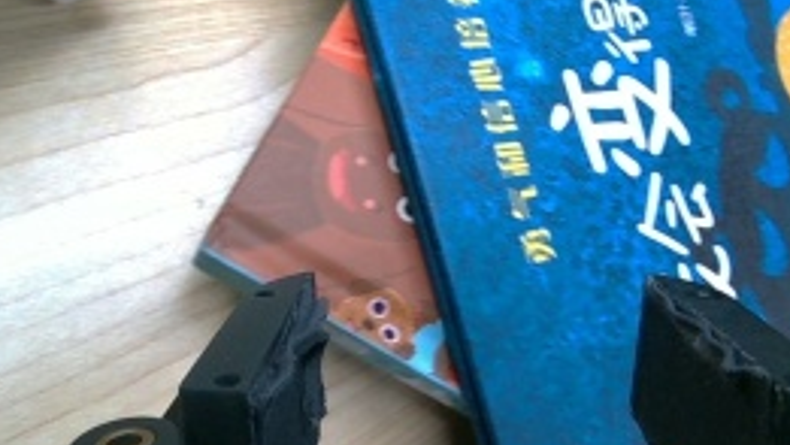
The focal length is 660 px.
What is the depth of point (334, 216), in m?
0.124
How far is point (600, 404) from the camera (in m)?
0.122
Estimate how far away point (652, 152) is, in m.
0.151
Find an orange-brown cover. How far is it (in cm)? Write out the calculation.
Location: (325, 210)
Edge pixels: (198, 264), (407, 205)
Span in pixels = sqrt((407 - 198)**2 + (264 - 205)**2) = 217 px
Real span ~ 4.2 cm
Distance from the camera = focal length * real span / span in pixels = 660 * 4.2 / 217 = 12.8 cm
